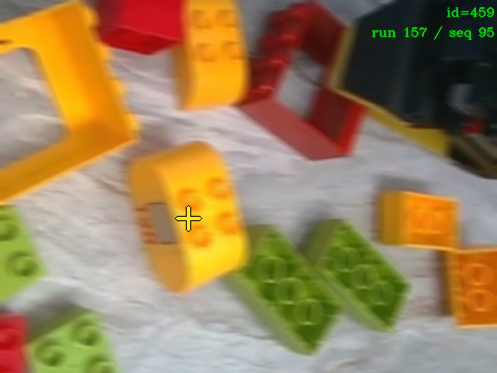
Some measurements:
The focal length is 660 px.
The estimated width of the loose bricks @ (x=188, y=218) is 0.046 meters.
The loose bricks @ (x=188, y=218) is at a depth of 0.280 meters.
